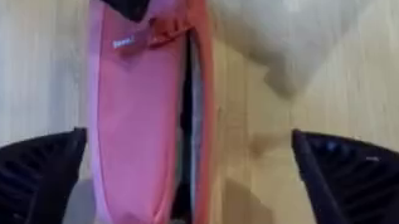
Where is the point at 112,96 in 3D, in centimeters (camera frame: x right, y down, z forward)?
(-6.0, -1.1, 31.6)

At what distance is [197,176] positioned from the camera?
0.29 meters

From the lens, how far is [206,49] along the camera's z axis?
0.30 m

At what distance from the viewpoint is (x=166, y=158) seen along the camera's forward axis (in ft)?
0.93

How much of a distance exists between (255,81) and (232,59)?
0.03m

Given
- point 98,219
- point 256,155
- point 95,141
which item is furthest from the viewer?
point 256,155

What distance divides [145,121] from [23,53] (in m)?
0.13

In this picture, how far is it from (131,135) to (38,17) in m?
0.14

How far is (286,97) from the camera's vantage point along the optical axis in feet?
1.29

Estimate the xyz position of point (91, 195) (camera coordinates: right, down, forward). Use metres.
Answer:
(-0.083, 0.064, 0.352)

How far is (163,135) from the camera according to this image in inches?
11.33

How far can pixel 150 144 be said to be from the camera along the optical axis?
0.29 meters

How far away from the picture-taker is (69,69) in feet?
1.20

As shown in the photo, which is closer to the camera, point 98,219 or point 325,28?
point 98,219

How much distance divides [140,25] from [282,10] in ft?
0.51

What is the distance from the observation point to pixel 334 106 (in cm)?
40.1

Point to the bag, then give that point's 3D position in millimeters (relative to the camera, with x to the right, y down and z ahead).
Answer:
(136,119), at (-42, 4, 302)

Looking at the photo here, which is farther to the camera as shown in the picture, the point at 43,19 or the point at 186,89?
the point at 43,19
